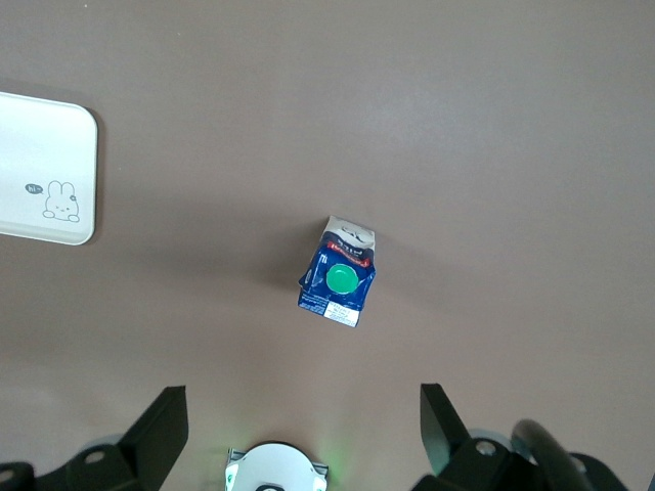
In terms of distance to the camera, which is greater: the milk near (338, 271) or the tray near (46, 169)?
The tray
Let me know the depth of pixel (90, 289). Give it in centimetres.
67.4 centimetres
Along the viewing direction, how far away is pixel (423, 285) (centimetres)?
65.1 centimetres
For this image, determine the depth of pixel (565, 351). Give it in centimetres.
66.9 centimetres
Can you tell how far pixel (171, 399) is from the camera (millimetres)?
136 millimetres
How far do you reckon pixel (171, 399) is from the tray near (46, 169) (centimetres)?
64.8 centimetres
